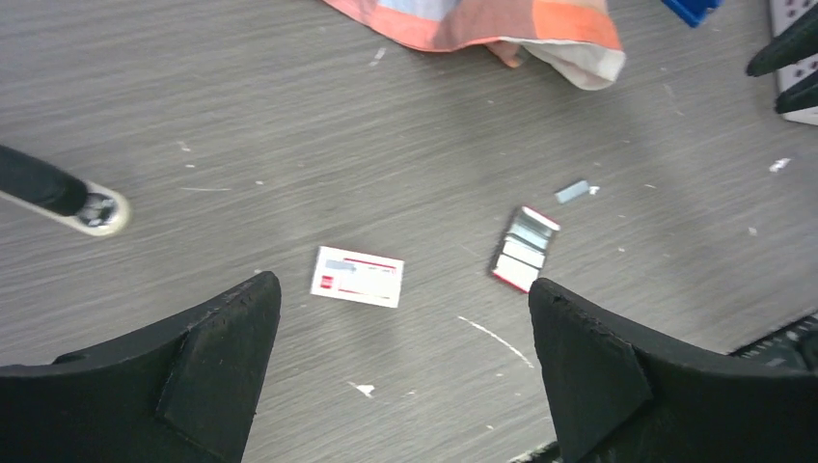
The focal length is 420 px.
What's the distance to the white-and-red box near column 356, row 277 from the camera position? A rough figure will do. 33 cm
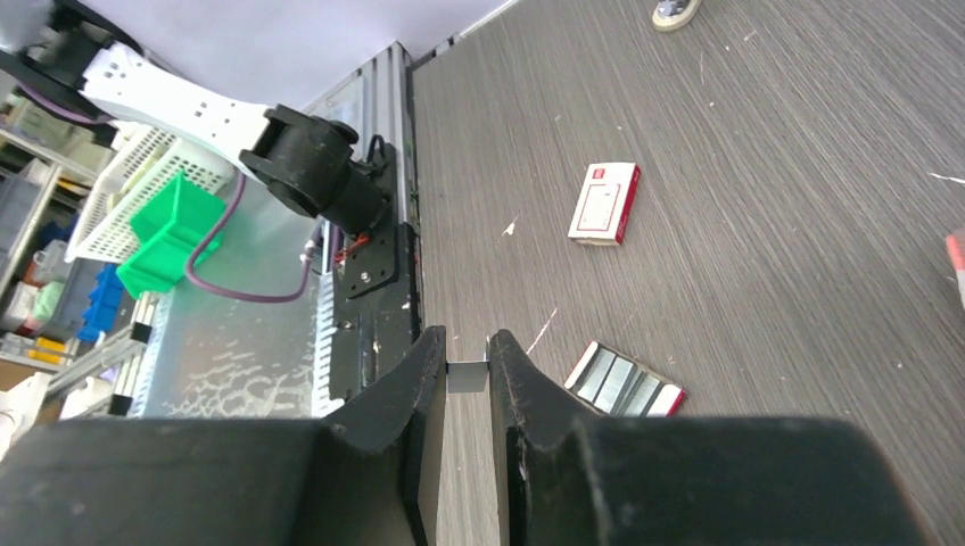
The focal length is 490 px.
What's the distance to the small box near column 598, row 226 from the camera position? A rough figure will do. 38 cm
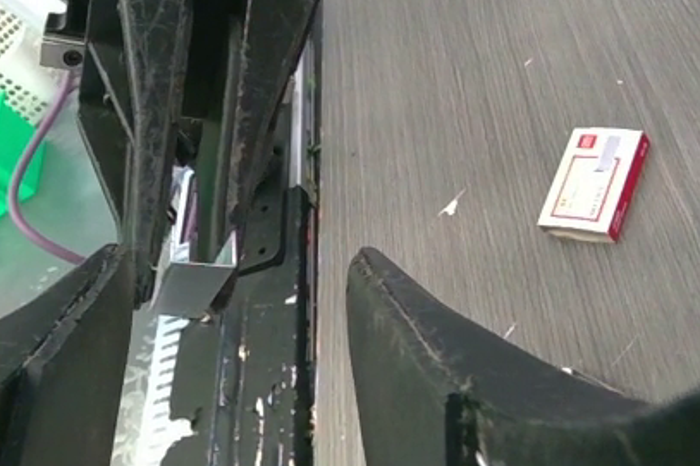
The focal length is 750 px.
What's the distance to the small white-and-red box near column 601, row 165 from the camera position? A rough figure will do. 41 cm
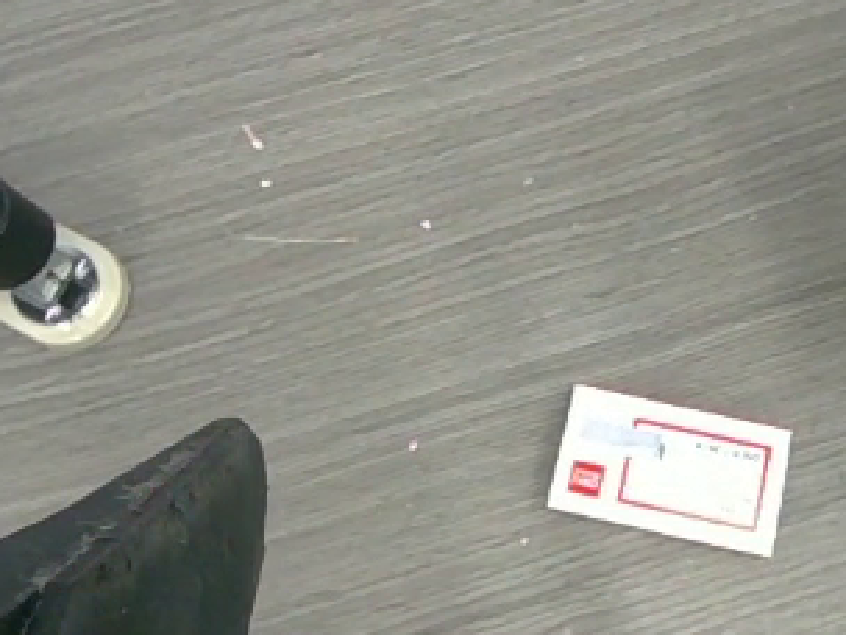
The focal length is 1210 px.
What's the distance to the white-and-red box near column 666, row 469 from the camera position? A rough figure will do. 36 cm
